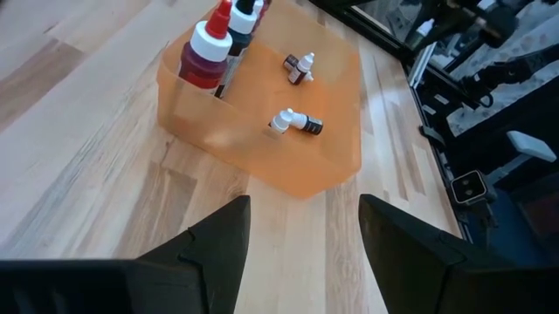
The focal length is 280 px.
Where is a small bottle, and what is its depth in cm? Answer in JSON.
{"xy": [301, 69], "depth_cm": 38.3}
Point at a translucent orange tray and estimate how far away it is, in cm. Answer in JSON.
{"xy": [301, 161], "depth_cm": 24.0}
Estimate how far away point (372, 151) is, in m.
0.407
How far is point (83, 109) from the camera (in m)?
0.225
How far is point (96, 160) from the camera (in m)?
0.208
